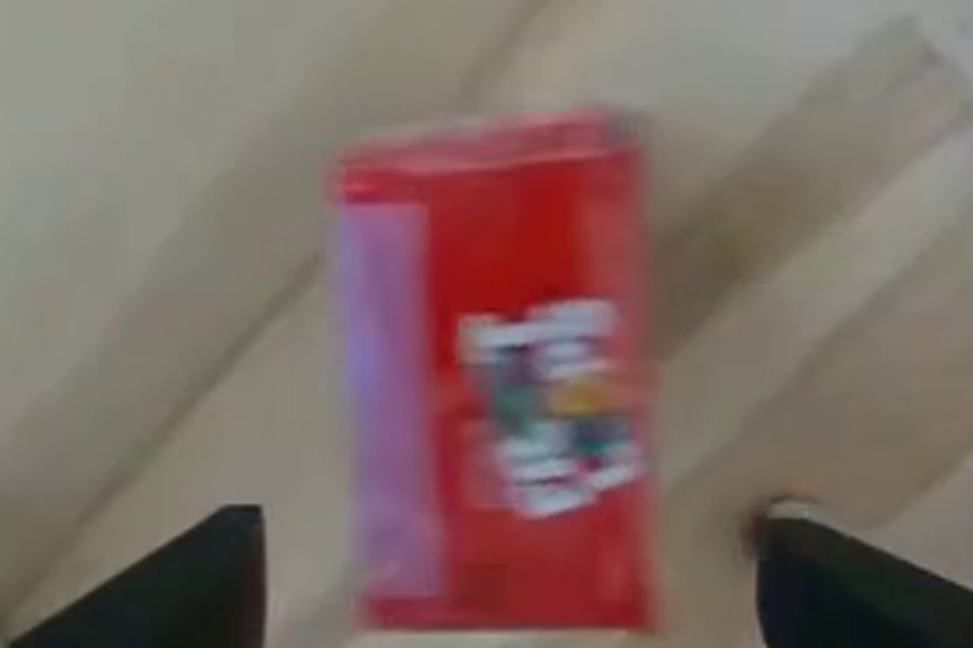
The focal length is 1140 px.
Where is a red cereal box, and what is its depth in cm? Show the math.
Pixel: (488, 369)
Opposite edges: (348, 379), (645, 370)
Size in pixels = sqrt((645 - 348)^2 + (379 - 370)^2) = 297 px
Actual size ≈ 3.8 cm
Depth = focal length * actual size / size in pixels = 1140 * 3.8 / 297 = 14.6 cm
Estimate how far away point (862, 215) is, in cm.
24.9
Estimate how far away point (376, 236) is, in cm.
14.5
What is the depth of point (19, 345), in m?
0.289
